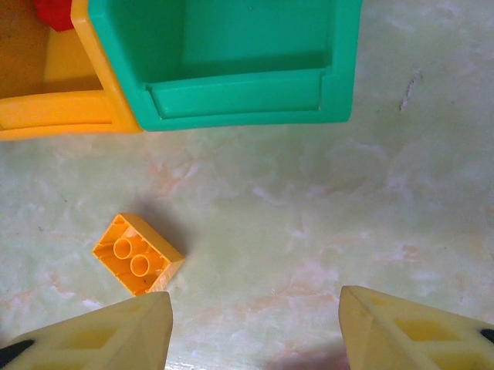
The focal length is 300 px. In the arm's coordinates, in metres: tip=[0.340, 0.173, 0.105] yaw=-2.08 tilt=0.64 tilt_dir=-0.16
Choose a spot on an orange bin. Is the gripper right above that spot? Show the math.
Orange bin: pixel (60, 79)
Going straight down, the gripper lands at: (293, 269)
Offset right in the image ≈ -0.175 m
Offset up in the image ≈ 0.147 m
Image right, in the arm's axes = (cos(yaw), sin(yaw)) = (cos(-2.08), sin(-2.08)) = (-0.487, -0.873)
Image up, in the arm's axes = (-sin(yaw), cos(yaw)) = (0.873, -0.487)
Move = offset right * image right + offset up * image up = -0.175 * (-0.487, -0.873) + 0.147 * (0.873, -0.487) = (0.214, 0.081) m
Target = tip + move = (0.340, 0.173) + (0.214, 0.081) = (0.554, 0.254) m
Distance to move = sqrt(0.214^2 + 0.081^2) = 0.229 m
Lined up (within 0.02 m)? 0.229 >= 0.02, so no
